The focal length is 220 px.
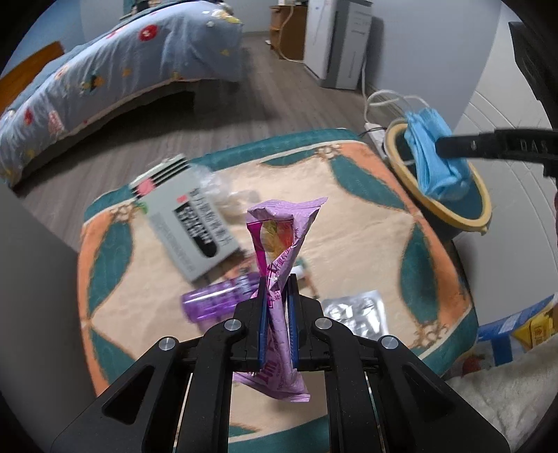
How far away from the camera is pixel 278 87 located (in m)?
0.968

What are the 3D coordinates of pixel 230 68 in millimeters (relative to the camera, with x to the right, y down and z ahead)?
(-183, -595, 612)

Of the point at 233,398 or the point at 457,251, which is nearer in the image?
the point at 233,398

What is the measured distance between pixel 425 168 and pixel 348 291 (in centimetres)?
15.0

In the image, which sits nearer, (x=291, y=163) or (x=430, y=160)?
(x=430, y=160)

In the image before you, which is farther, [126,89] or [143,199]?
[126,89]

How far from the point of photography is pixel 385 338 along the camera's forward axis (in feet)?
0.207

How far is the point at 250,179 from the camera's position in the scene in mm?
293

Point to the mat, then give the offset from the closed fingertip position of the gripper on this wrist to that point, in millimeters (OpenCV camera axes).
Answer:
[349, 216], offset (91, -52, 138)

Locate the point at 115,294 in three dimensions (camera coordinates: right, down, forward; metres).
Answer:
(-0.207, 0.081, 0.203)

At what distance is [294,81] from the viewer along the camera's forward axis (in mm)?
1027

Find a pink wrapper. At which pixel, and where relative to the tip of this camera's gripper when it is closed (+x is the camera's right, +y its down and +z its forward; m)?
(279,240), offset (0.000, -0.029, -0.015)

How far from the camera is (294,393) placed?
0.083m

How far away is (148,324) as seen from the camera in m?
0.193

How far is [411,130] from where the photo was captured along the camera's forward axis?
0.146 metres

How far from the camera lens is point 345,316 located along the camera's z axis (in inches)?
8.02

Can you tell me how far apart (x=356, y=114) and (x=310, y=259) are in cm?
89.9

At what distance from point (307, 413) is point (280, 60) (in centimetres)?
189.5

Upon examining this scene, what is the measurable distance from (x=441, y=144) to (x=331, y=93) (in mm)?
1081
